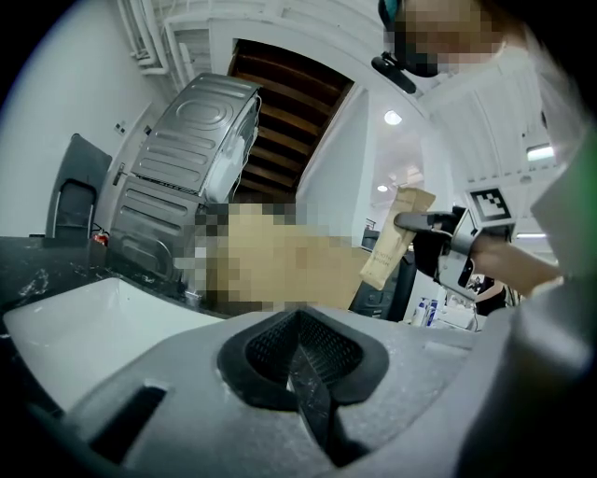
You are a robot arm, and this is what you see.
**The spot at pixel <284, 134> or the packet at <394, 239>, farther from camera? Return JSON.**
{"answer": "spot at pixel <284, 134>"}

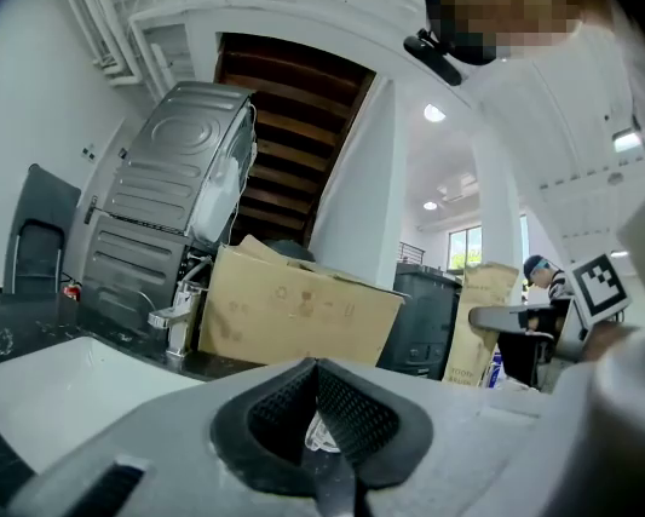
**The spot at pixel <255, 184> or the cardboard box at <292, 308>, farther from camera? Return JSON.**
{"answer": "spot at pixel <255, 184>"}

